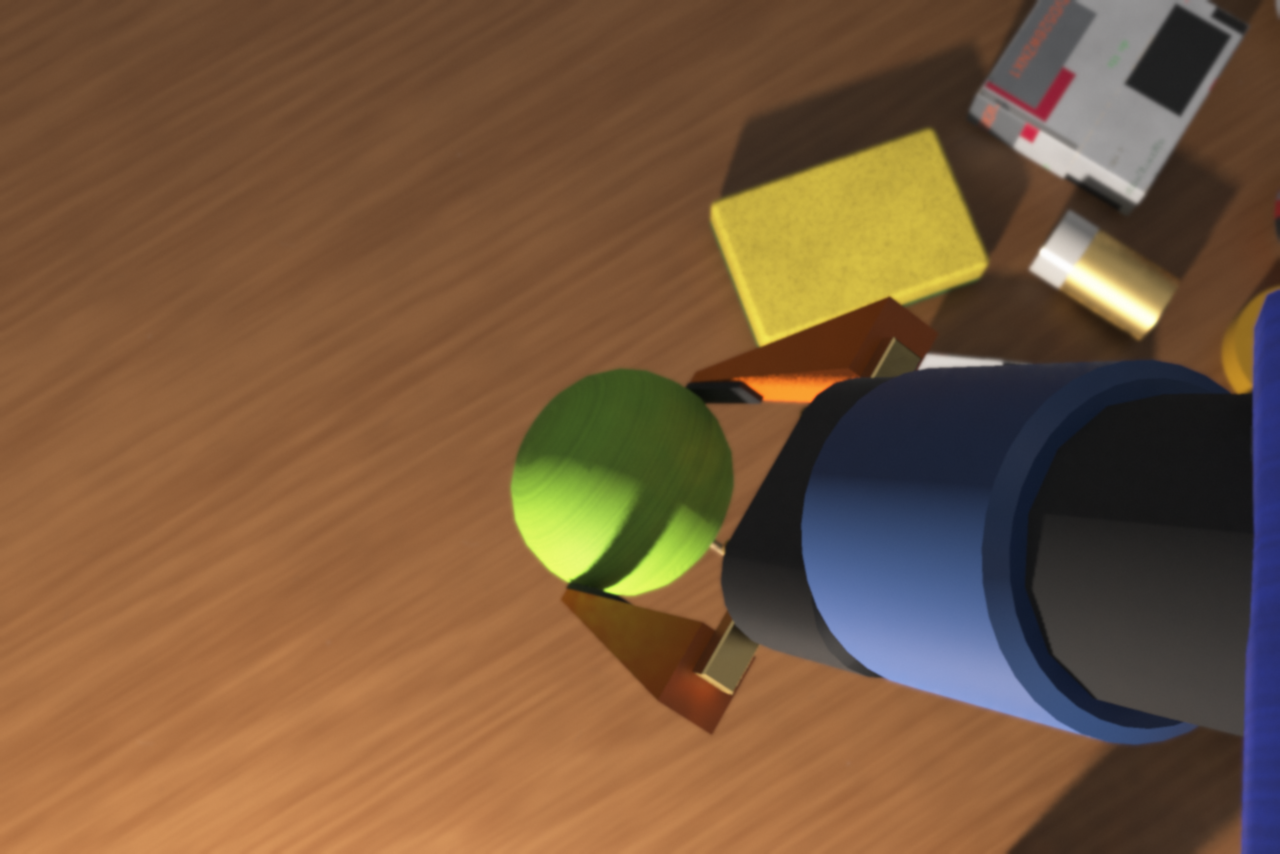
### dist the battery at (1105,275) to the sponge at (848,236) (cm)? Format: JSON
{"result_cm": 11.9}

### Which is further into the scene, the point at (1266,413) or the sponge at (848,236)? Format: JSON
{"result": "sponge at (848,236)"}

### What distance separates the battery at (1105,275) from the camera (cm)? Format: JSON
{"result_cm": 80.7}

### Kindly provide the distance between the box at (1106,88) and the point at (1111,77). Report lengths in cm. Format: JSON
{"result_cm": 0.6}

### What's the camera depth reading for the box at (1106,88) (cm)? Format: JSON
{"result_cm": 82.7}

### What's the distance from my viewpoint to the point at (1022,34) (cm)? Format: JSON
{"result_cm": 83.4}

### Distance of the point at (649,605) from the lens (cm)? Format: JSON
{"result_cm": 80.8}

